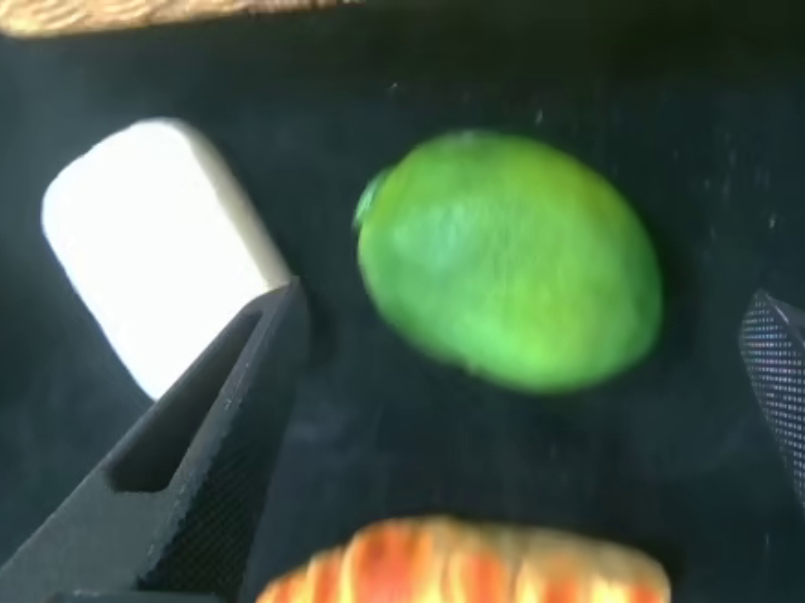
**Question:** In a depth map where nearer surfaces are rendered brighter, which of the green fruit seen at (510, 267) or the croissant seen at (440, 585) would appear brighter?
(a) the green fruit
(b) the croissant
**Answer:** a

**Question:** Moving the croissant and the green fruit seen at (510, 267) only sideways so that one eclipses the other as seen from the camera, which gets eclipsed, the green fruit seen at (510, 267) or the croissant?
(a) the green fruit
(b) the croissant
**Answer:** b

